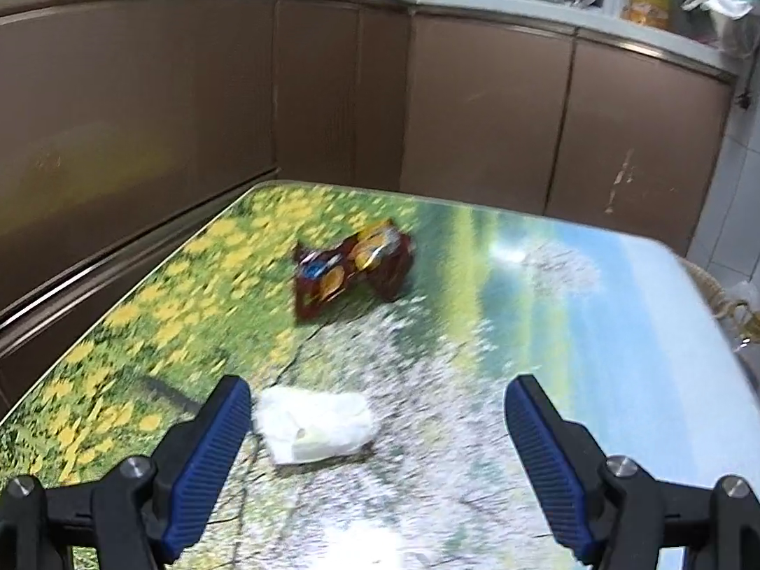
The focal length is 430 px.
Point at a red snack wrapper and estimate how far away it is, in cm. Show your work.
Position in the image: (375, 257)
Endpoints: (293, 282), (413, 255)
Span in pixels = √((413 - 293)² + (282 - 255)²) = 123 px
Actual span ≈ 10.5 cm
Depth = focal length · actual span / span in pixels = 430 · 10.5 / 123 = 36.7 cm
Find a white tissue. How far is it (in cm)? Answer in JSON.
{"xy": [301, 424], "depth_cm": 23.3}
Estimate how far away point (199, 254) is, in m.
0.424
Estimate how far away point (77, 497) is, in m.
0.061
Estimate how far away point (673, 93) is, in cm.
84.8
